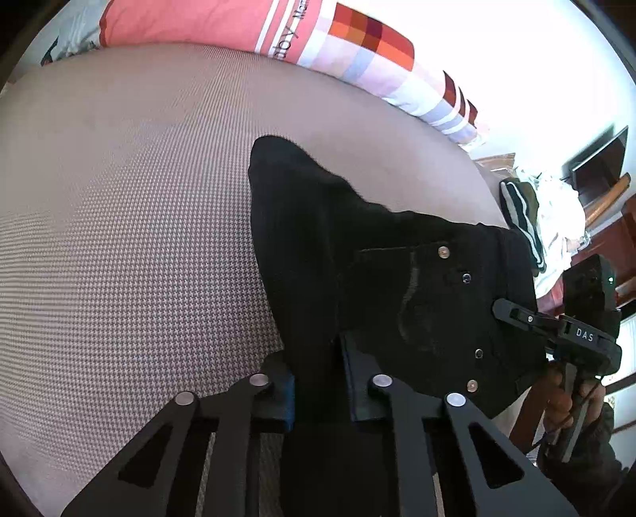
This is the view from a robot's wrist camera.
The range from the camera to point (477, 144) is 21.1 in.
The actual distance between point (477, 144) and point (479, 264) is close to 23.9 in.
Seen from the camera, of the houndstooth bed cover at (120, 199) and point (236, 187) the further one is point (236, 187).
